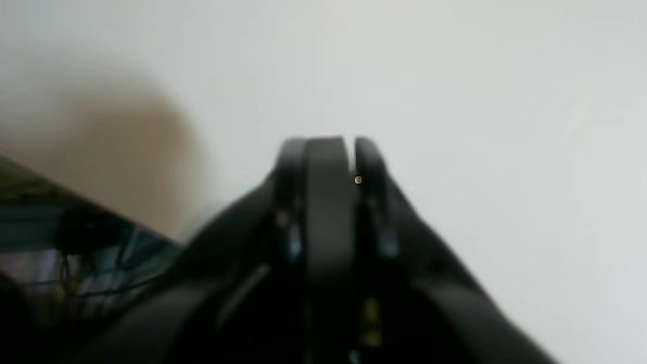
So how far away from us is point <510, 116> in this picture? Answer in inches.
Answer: Maybe 6.9 in.
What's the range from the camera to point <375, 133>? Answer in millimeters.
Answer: It's roughly 181 mm from the lens.
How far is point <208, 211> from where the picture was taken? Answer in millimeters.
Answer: Roughly 188 mm from the viewpoint.
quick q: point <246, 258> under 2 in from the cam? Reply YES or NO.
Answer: NO.
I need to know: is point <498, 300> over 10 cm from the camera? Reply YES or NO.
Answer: YES.
